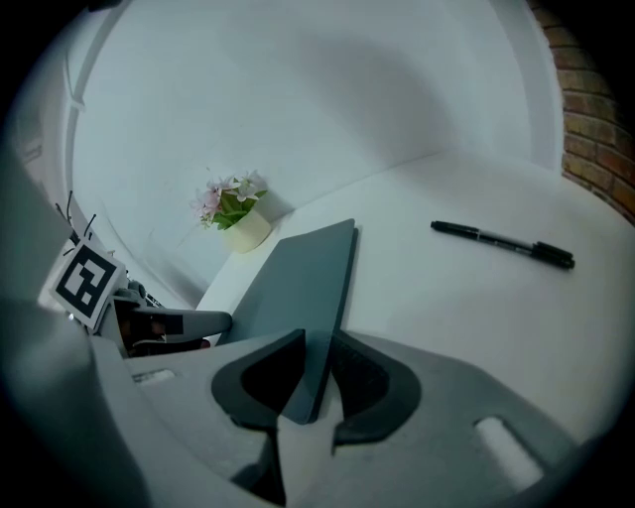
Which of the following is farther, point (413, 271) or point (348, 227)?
point (348, 227)

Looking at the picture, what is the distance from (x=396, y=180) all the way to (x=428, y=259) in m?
0.234

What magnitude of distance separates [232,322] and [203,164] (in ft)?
1.606

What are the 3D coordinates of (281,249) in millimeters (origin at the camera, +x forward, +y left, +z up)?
(238, 60, 7)

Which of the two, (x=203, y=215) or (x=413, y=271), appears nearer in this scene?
(x=413, y=271)

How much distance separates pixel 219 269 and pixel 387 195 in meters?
0.744

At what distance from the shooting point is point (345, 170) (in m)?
0.368

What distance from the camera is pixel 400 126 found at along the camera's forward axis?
284 millimetres

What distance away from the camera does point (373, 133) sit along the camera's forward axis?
30.4 centimetres

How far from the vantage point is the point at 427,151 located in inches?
12.13

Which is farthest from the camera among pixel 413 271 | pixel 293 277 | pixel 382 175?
pixel 382 175

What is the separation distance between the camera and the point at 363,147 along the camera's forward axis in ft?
1.078

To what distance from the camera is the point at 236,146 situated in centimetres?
33.5

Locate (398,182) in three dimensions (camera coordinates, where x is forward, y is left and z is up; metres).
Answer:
(0.267, -0.163, 0.147)

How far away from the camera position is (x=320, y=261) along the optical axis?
0.169 meters

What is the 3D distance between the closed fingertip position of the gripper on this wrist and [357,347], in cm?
4.2

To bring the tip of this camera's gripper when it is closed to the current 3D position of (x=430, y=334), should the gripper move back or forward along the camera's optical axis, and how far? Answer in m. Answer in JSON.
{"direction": "back", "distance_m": 0.025}

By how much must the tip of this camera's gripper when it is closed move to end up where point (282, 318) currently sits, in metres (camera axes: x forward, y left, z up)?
(0.032, 0.029, -0.011)

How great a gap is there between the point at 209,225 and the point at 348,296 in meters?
0.381

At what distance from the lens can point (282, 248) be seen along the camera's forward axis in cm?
23.9

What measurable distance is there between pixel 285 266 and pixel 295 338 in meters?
0.114

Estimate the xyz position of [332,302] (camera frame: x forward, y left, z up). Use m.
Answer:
(0.134, -0.013, -0.045)

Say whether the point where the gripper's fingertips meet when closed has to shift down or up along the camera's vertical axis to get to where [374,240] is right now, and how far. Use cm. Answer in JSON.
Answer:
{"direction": "up", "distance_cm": 6.9}

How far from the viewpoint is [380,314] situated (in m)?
0.111

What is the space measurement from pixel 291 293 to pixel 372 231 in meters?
0.131

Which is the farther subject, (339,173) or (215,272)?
(215,272)

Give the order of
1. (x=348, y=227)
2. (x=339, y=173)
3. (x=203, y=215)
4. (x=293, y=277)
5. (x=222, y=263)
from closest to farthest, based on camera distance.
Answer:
1. (x=293, y=277)
2. (x=348, y=227)
3. (x=203, y=215)
4. (x=339, y=173)
5. (x=222, y=263)
